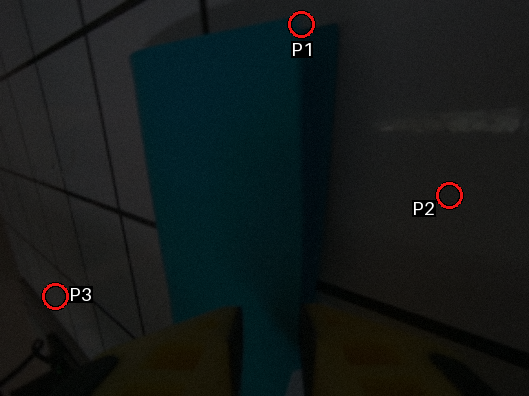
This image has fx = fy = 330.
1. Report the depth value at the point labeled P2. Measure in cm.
Approx. 7.0 cm.
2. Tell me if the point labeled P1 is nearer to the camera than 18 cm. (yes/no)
Yes.
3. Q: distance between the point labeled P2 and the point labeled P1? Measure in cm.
Approx. 5.6 cm.
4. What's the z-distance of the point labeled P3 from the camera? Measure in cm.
Approx. 40.5 cm.
